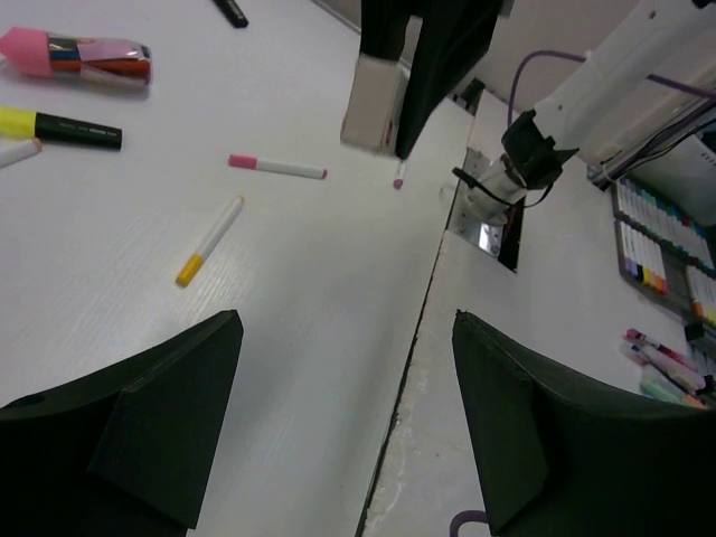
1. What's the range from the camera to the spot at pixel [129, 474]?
8.2 cm
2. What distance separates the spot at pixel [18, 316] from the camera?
34.6 cm
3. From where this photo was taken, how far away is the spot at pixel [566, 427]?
6.7 cm
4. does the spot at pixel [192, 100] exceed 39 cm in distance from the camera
yes
